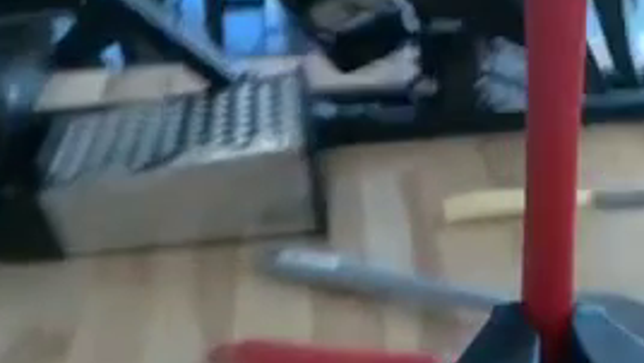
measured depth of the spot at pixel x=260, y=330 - 471 millimetres
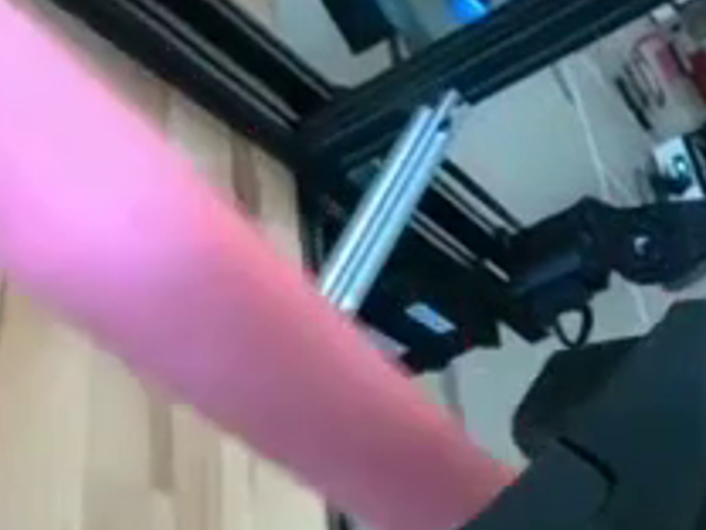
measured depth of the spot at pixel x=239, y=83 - 610 millimetres
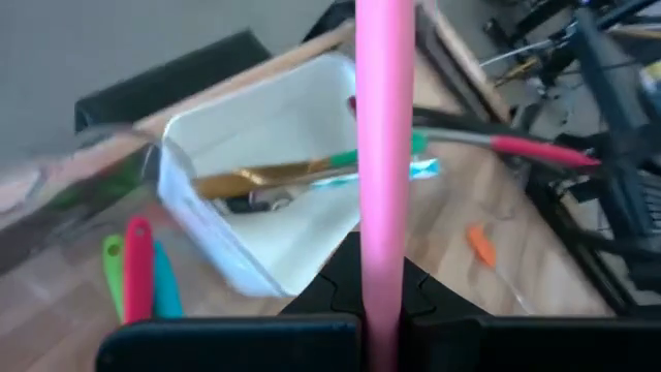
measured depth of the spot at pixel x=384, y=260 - 62 millimetres
